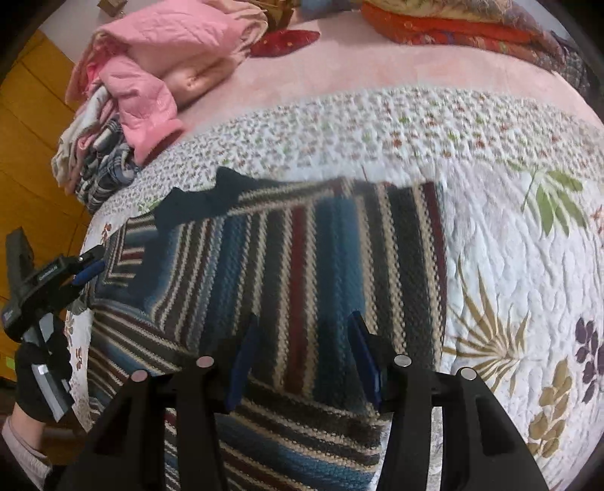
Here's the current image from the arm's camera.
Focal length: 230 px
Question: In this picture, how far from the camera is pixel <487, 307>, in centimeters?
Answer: ~12.8cm.

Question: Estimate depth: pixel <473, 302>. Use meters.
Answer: ~0.134m.

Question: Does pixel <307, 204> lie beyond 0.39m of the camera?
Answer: No.

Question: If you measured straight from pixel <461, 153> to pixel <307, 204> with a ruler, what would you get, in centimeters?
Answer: ~17.0cm.

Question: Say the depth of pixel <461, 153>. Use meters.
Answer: ~0.178m.

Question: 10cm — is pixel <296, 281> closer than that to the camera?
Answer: No.

